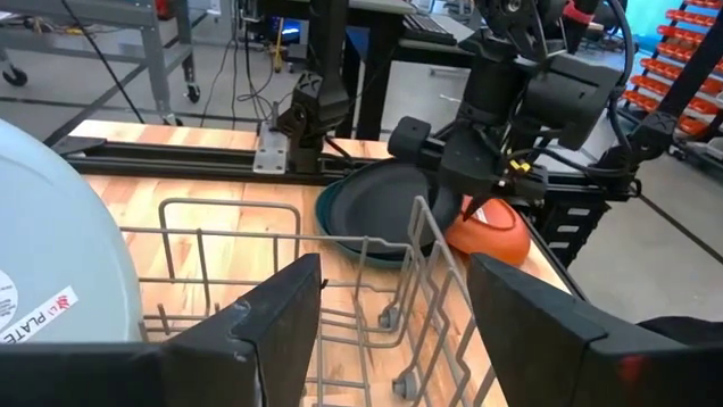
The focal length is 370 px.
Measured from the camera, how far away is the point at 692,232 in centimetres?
210.9

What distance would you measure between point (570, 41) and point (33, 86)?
320.3 cm

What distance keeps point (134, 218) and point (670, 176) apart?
3474 mm

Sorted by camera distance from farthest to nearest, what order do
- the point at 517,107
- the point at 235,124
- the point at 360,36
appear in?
the point at 235,124 → the point at 360,36 → the point at 517,107

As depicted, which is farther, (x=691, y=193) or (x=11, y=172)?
(x=691, y=193)

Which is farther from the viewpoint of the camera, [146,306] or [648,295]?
[648,295]

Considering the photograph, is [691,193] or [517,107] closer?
[517,107]

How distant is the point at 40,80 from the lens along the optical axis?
8.390 ft

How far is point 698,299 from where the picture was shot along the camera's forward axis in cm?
163.7

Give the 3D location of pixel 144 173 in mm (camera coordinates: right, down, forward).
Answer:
(-333, -46, 566)

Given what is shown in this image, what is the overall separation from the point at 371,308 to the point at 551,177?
1.658 ft

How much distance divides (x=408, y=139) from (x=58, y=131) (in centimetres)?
240.4

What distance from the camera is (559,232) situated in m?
0.735

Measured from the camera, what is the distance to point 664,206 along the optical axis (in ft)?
7.650

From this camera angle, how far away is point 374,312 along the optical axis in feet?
1.390

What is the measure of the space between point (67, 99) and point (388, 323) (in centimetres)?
287.2

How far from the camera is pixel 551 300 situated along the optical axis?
0.238ft

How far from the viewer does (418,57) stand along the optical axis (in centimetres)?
106.0

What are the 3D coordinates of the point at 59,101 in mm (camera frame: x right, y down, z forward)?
(-1915, -645, 2332)

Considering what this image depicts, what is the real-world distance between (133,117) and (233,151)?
6.822 ft

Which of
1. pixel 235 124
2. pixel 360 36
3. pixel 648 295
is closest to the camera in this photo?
pixel 360 36

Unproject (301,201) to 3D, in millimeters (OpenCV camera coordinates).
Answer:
(-93, -3, 577)

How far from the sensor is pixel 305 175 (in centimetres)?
60.7
